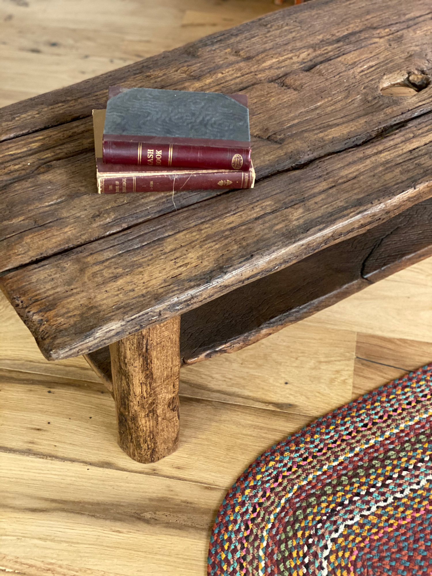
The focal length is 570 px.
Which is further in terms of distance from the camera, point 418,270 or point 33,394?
point 418,270

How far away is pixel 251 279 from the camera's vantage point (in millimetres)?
777

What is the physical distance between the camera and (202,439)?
1.08m

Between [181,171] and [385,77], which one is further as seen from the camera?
[385,77]

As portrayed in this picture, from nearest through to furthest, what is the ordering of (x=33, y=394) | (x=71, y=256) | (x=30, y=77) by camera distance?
1. (x=71, y=256)
2. (x=33, y=394)
3. (x=30, y=77)

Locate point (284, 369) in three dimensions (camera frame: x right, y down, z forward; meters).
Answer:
(0.15, 0.17, 1.19)

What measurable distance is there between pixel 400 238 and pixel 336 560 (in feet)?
1.93

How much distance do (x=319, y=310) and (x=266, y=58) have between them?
0.48 metres

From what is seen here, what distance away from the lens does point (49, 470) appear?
3.34 ft

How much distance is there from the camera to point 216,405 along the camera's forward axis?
3.72 ft

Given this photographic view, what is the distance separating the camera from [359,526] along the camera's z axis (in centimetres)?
93

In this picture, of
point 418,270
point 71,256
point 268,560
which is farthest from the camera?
point 418,270

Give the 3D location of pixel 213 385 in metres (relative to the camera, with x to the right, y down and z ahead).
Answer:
(-0.01, 0.20, 1.17)

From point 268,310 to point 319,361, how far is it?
0.91 feet

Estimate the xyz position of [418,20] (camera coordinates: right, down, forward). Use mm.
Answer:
(412, -544, 1151)

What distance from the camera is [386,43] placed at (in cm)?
110

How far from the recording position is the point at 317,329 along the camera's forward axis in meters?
1.27

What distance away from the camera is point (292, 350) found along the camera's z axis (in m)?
1.23

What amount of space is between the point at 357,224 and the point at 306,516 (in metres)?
0.49

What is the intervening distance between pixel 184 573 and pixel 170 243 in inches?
21.2

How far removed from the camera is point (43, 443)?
1055mm

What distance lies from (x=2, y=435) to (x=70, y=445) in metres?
0.13
